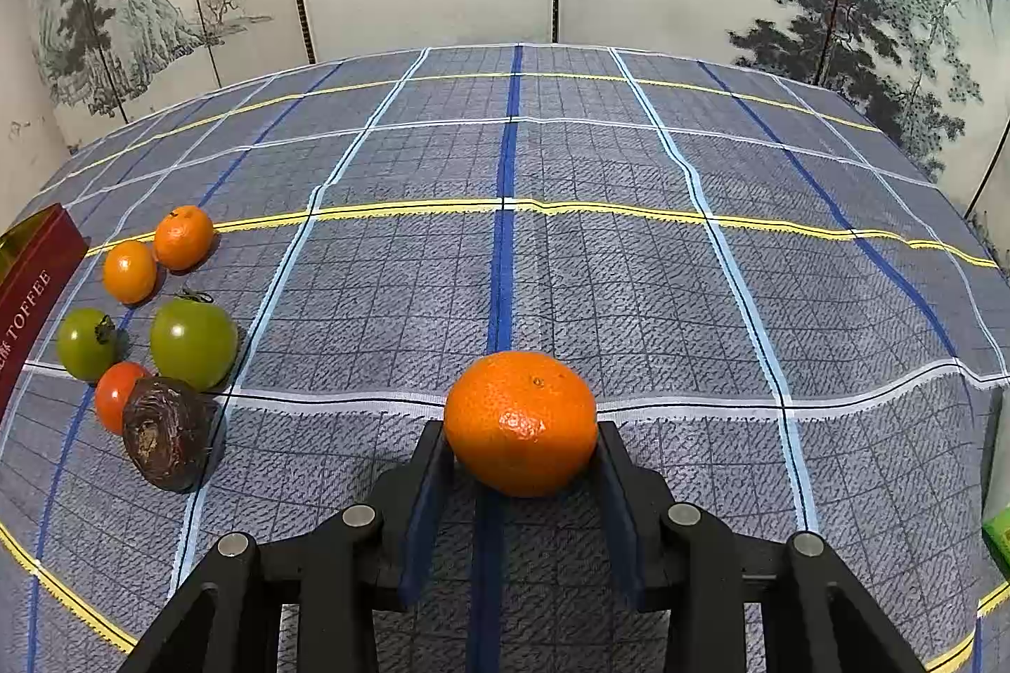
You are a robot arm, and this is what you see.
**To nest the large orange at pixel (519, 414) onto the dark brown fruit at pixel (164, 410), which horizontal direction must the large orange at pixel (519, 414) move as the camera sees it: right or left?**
left

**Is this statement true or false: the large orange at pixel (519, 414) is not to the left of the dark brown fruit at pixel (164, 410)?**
true

